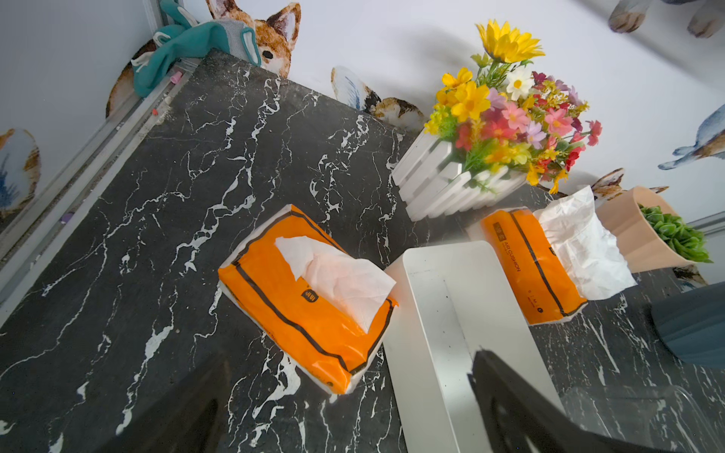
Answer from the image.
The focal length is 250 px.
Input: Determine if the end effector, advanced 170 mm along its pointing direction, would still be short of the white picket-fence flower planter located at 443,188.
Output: yes
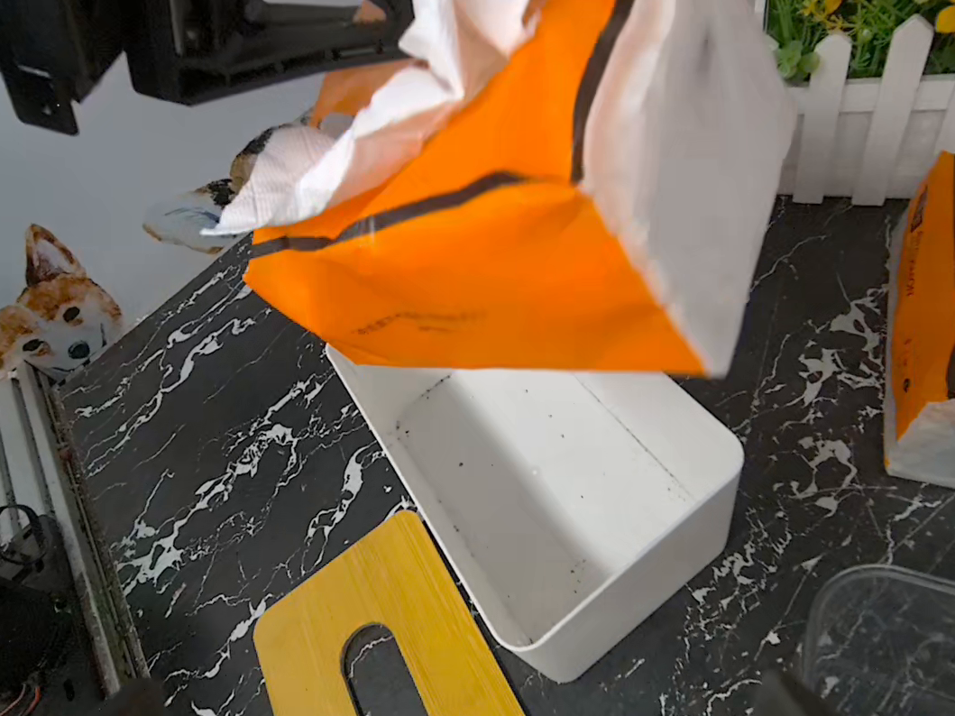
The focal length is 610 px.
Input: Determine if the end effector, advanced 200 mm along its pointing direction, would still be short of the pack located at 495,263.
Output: no
